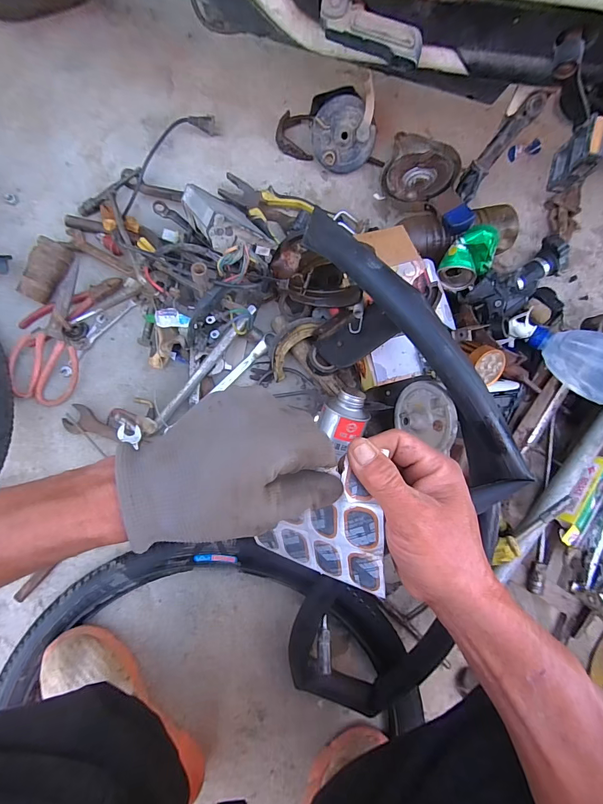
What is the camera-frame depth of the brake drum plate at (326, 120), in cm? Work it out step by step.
Opposite edges: (276, 129), (376, 129)
Actual size across the view ≈ 15.6 cm
Size in pixels = 376 - 276 = 100 px
Focal length ≈ 370 px
Distance = focal length × actual size / size in pixels = 370 × 15.6 / 100 = 57.7 cm
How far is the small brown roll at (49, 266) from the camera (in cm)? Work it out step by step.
Opposite edges: (58, 242), (29, 299)
Actual size across the view ≈ 9.3 cm
Size in pixels = √((58 - 29)² + (299 - 242)²) = 64 px
Distance = focal length × actual size / size in pixels = 370 × 9.3 / 64 = 53.8 cm
